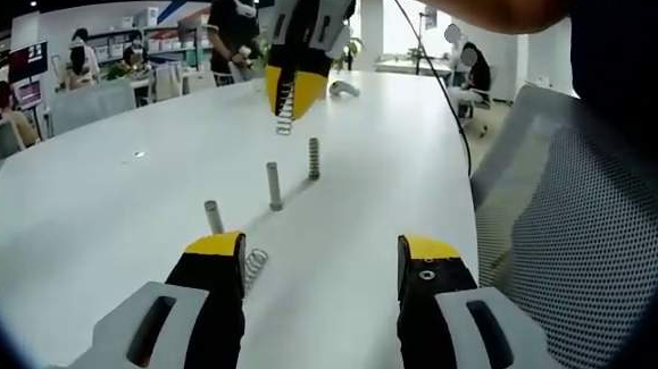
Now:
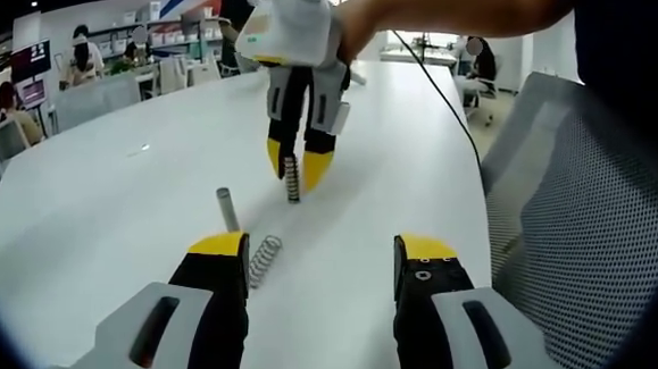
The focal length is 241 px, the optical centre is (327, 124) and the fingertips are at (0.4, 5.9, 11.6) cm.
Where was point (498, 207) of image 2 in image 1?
[487, 221]
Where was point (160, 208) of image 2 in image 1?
[153, 216]
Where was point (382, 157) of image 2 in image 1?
[374, 165]
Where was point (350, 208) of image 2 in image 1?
[341, 217]
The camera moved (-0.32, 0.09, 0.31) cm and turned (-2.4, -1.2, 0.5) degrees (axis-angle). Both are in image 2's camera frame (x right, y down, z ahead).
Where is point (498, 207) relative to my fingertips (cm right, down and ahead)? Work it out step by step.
Match in image 1: (487, 221)
Lens distortion: too large to triangulate
Depth by eye ≈ 23.6 cm
Right of the camera ≈ 21.8 cm
Down from the camera ≈ 10.6 cm
Offset = (right, down, depth) - fingertips = (21.8, 10.6, 23.6) - (0.4, 5.9, 11.6) = (21.4, 4.7, 12.0) cm
Would closing now pinch that exact spot? no
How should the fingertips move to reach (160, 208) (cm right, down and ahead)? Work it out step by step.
Match in image 1: (153, 216)
Lens distortion: too large to triangulate
Depth by eye ≈ 22.7 cm
Right of the camera ≈ -20.2 cm
Down from the camera ≈ 10.2 cm
Offset = (right, down, depth) - fingertips = (-20.2, 10.2, 22.7) - (0.4, 5.9, 11.6) = (-20.6, 4.3, 11.1) cm
Would closing now pinch that exact spot? no
